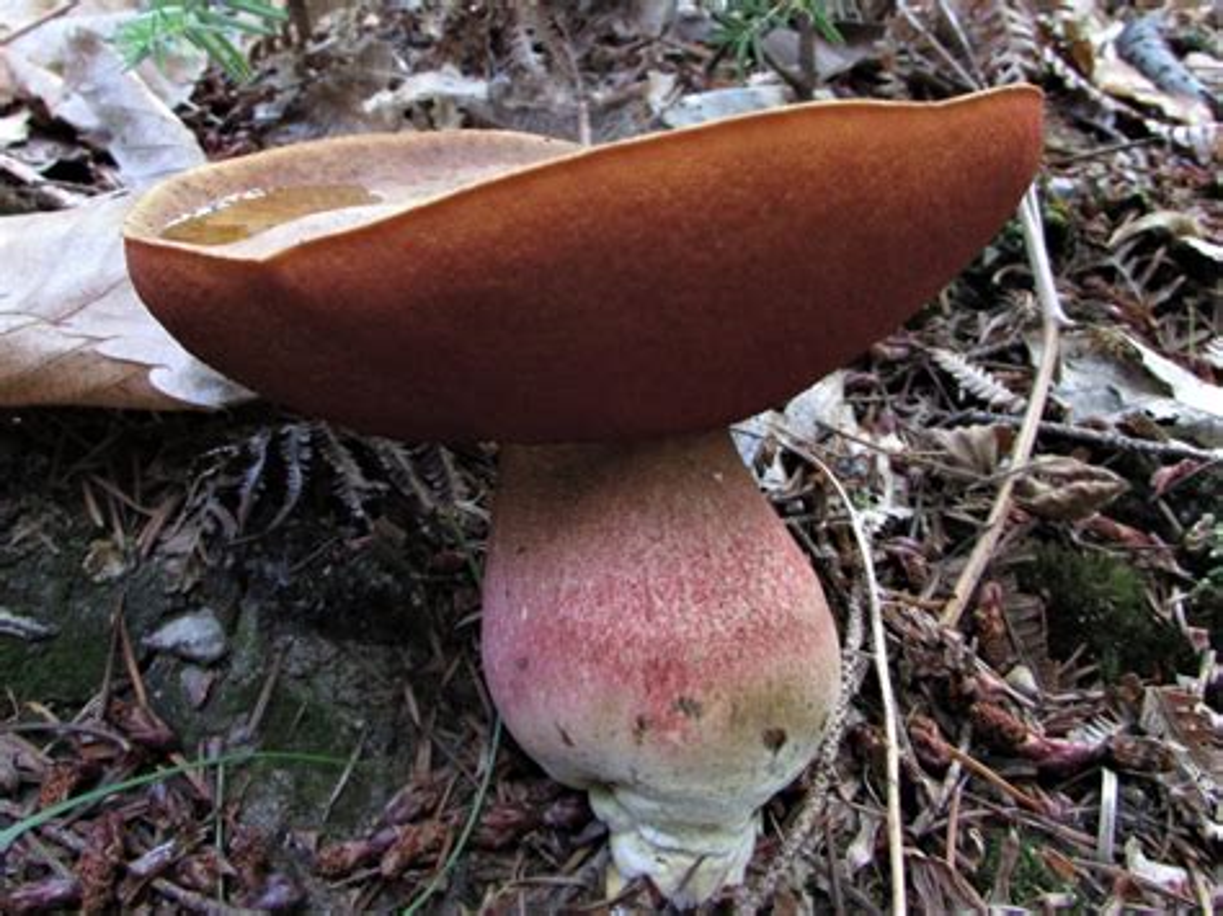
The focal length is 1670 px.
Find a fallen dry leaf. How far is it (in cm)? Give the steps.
Position in the image: (1066, 488)
Opposite edges: (1015, 488), (1128, 486)
Apparent span = √((1128 − 1015)² + (488 − 486)²) = 113 px
True span ≈ 2.1 cm
Depth = focal length × true span ÷ apparent span = 1670 × 2.1 ÷ 113 = 31.0 cm
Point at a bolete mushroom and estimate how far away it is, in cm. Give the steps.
Position in the image: (607, 398)
Opposite edges: (414, 135), (824, 716)
Apparent span = √((824 − 414)² + (716 − 135)²) = 711 px
True span ≈ 9.8 cm
Depth = focal length × true span ÷ apparent span = 1670 × 9.8 ÷ 711 = 23.0 cm
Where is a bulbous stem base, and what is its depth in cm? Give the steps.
Position in the image: (659, 643)
Opposite edges: (592, 447), (731, 881)
Apparent span = √((731 − 592)² + (881 − 447)²) = 456 px
True span ≈ 6.8 cm
Depth = focal length × true span ÷ apparent span = 1670 × 6.8 ÷ 456 = 24.9 cm
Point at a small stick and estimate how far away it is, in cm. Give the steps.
Position in the image: (1030, 419)
Opposite edges: (953, 625), (1035, 192)
Apparent span = √((1035 − 953)² + (625 − 192)²) = 441 px
True span ≈ 8.9 cm
Depth = focal length × true span ÷ apparent span = 1670 × 8.9 ÷ 441 = 33.7 cm
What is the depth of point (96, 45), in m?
0.387
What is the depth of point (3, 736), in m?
0.271
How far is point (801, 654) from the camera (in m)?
0.251
